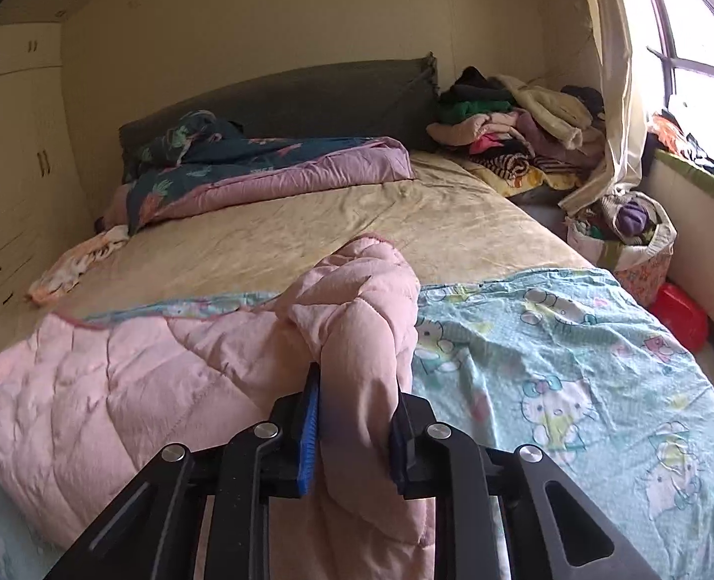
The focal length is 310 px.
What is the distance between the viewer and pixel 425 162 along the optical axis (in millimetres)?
1238

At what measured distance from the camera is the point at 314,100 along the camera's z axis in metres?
1.51

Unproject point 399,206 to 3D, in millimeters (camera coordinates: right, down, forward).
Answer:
(114, -224, 791)

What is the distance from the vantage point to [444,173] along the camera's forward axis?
41.09 inches

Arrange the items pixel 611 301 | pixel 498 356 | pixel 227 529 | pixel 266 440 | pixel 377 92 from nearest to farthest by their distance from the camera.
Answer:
pixel 227 529 < pixel 266 440 < pixel 498 356 < pixel 611 301 < pixel 377 92

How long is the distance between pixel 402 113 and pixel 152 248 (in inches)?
58.00

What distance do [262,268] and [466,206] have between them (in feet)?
1.69

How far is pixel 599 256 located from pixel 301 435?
4.445 ft

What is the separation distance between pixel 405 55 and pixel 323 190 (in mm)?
1347

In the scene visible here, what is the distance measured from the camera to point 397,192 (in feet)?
3.01

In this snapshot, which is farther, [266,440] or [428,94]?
[428,94]

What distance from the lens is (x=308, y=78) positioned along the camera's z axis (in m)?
1.47

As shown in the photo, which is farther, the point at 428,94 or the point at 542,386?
the point at 428,94

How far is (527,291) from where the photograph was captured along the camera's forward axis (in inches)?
15.94

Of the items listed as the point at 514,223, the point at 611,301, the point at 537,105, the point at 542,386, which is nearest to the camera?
the point at 542,386

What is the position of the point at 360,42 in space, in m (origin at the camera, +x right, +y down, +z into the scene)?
(0.028, -1.575, 1.476)

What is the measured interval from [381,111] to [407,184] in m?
0.88

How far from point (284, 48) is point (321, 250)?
67.94 inches

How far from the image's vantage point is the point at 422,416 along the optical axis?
0.08 metres

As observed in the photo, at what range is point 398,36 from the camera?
4.791 feet

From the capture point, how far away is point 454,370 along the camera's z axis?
30.8 centimetres

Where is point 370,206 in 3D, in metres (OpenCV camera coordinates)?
(0.038, -0.228, 0.816)

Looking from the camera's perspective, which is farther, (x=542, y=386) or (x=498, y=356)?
(x=498, y=356)
